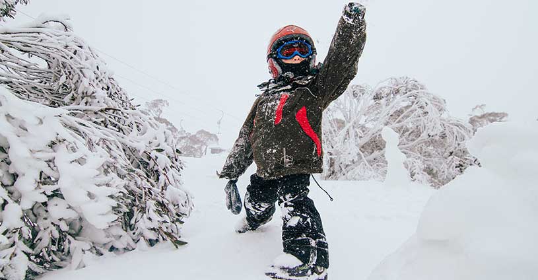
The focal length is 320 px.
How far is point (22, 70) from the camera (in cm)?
132.6
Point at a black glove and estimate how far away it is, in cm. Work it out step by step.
Position in the image: (233, 197)
Edges: (230, 179), (235, 214)
Size in pixels = sqrt((235 - 230)^2 + (214 - 179)^2) = 35 px
Physical size: about 16.8 cm
Depth = focal length * physical size / size in pixels = 320 * 16.8 / 35 = 153.6 cm
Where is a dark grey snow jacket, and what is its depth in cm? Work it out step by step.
Position in the image: (297, 113)
Edges: (236, 177), (364, 22)
Size in pixels = sqrt((364 - 236)^2 + (177 - 22)^2) = 201 px
Physical size: about 83.9 cm
Depth = focal length * physical size / size in pixels = 320 * 83.9 / 201 = 133.6 cm
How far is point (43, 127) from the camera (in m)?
1.052
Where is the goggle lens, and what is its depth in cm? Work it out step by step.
Position in the image: (294, 49)
Edges: (276, 52), (311, 48)
Size in pixels = sqrt((311 - 276)^2 + (52 - 48)^2) = 35 px
Physical size: about 15.3 cm
Depth = focal length * physical size / size in pixels = 320 * 15.3 / 35 = 139.9 cm
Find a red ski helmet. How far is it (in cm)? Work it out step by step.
Position in the image: (283, 39)
Edges: (268, 64), (303, 29)
Size in pixels = sqrt((303 - 268)^2 + (64 - 29)^2) = 49 px
Physical size: about 22.4 cm
Depth = focal length * physical size / size in pixels = 320 * 22.4 / 49 = 146.3 cm
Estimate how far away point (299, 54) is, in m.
1.427
